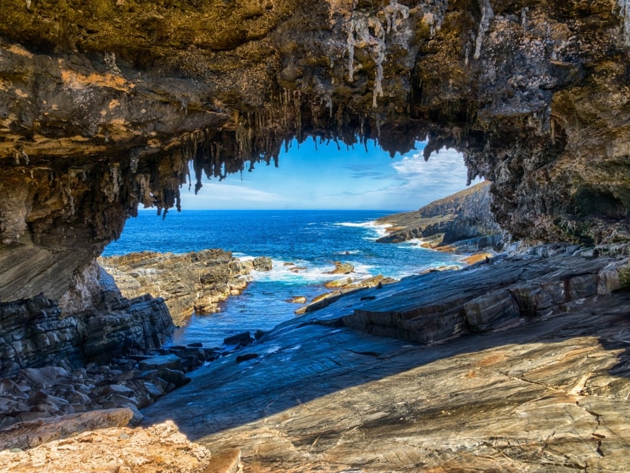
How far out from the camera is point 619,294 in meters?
10.2

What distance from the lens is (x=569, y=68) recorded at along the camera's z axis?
33.9 feet

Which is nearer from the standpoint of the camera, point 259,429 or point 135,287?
point 259,429

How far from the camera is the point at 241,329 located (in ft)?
77.6

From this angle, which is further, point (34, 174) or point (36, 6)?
point (34, 174)

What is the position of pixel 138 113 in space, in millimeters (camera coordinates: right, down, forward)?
(-4744, -3311, 10498)

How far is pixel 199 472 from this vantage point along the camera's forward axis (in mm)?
5153

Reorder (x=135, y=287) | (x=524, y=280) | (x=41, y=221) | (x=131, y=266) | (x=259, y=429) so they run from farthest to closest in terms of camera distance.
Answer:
(x=131, y=266), (x=135, y=287), (x=41, y=221), (x=524, y=280), (x=259, y=429)

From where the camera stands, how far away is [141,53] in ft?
32.8

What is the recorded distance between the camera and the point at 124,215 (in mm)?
17446

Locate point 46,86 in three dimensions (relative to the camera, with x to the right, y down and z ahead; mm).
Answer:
(-6354, -3553, 9241)

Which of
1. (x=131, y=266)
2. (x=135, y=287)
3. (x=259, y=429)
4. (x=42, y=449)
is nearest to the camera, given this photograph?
(x=42, y=449)

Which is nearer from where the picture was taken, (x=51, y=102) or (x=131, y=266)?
(x=51, y=102)

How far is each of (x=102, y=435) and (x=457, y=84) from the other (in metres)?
12.0

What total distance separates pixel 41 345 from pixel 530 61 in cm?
1891

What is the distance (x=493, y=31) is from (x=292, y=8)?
536 cm

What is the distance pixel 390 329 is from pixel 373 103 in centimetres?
678

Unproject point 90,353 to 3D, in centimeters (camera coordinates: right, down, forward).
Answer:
(-932, 486, 1623)

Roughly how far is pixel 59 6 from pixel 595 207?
17.1 meters

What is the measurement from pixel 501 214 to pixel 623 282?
8367 millimetres

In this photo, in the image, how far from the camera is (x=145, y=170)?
14.5m

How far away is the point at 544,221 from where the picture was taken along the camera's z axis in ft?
52.0

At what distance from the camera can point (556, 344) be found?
831 cm
